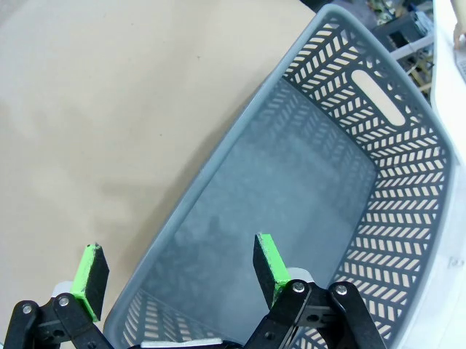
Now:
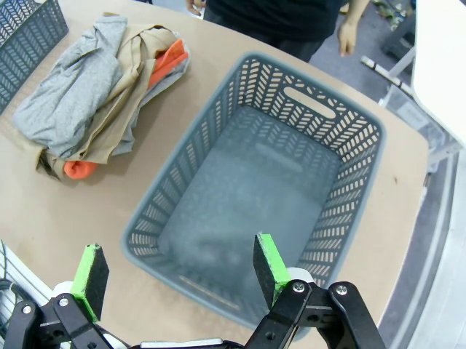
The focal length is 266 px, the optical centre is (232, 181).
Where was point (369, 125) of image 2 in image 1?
[437, 147]
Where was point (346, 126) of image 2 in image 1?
[409, 140]
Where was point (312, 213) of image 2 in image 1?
[341, 237]
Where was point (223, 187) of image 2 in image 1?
[241, 194]
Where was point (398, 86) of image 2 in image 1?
hidden
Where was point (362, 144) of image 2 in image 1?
[417, 164]
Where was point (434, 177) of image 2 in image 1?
hidden
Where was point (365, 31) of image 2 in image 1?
hidden
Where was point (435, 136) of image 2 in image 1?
hidden
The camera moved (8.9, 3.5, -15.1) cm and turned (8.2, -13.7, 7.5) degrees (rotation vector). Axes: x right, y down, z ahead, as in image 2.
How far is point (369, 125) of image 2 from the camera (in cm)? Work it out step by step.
Match in image 1: (437, 147)
Lens distortion: too large to triangulate
Depth by eye ≈ 33.3 cm
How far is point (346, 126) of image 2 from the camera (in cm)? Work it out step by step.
Match in image 1: (409, 140)
Lens distortion: too large to triangulate
Depth by eye ≈ 36.3 cm
